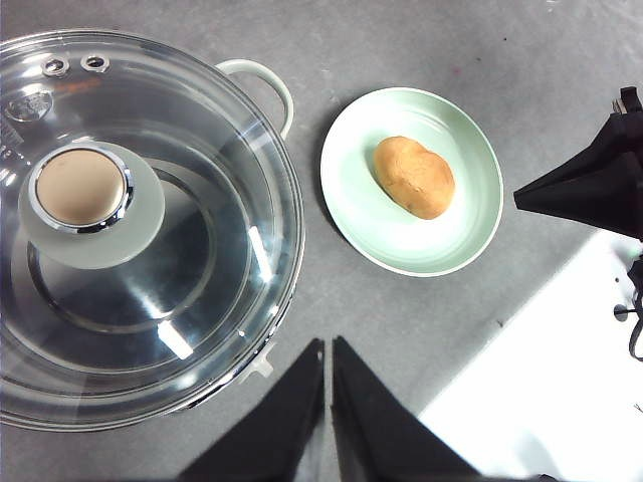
Before the grasp: does the green plate at (x=409, y=245) fit within a 12 centimetres grip aperture? (yes/no) -> No
Give me the width of the potato at (x=412, y=173), please. -> Around 6.1 centimetres
How far does the camera sit from the potato at (x=412, y=173)? -> Around 45.2 centimetres
Give me the longest visible dimension of the potato at (x=412, y=173). -> Around 9.4 centimetres
How far from the camera would you say the green plate at (x=409, y=245) is? -> Around 48.1 centimetres
